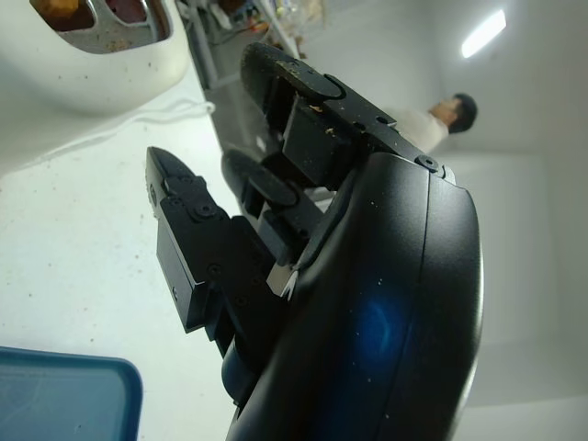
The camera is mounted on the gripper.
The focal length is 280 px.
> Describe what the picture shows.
A black mechanical hand with jointed fingers reaches over a white surface holding a blue object and a white container, with a person blurred in the background.
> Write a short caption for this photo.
Black robotic hand over a white table
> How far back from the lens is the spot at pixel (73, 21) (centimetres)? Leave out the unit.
9.5
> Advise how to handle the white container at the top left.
Grip it gently by its outer sides and keep it level so that nothing inside spills.
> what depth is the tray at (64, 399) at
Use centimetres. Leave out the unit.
19.0
